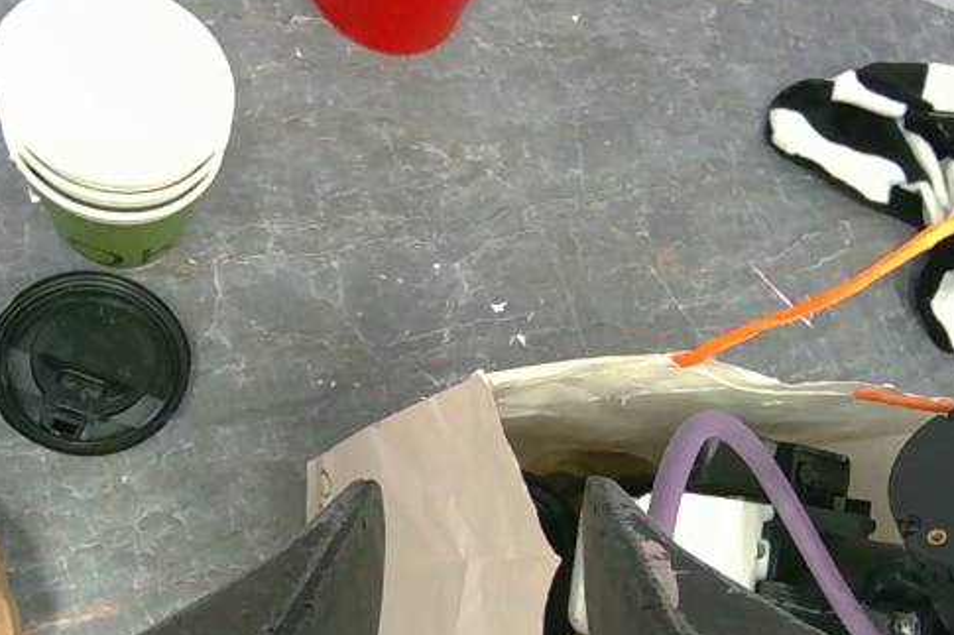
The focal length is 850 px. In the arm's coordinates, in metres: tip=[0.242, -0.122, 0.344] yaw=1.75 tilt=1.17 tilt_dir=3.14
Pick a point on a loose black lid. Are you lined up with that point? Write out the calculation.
Loose black lid: pixel (89, 364)
Going straight down, the gripper lands at: (243, 577)
Error right in the image ≈ -0.084 m
Error up in the image ≈ 0.103 m
Image right, in the arm's axes = (cos(yaw), sin(yaw)) = (cos(1.75), sin(1.75)) = (-0.178, 0.984)
Image up, in the arm's axes = (-sin(yaw), cos(yaw)) = (-0.984, -0.178)
Move = error right * image right + error up * image up = -0.084 * (-0.178, 0.984) + 0.103 * (-0.984, -0.178) = (-0.086, -0.101) m
New position = tip + move = (0.242, -0.122) + (-0.086, -0.101) = (0.156, -0.223) m
Distance to move = sqrt((-0.086)^2 + (-0.101)^2) = 0.133 m
Lined up (within 0.02 m)? 0.133 >= 0.02, so no
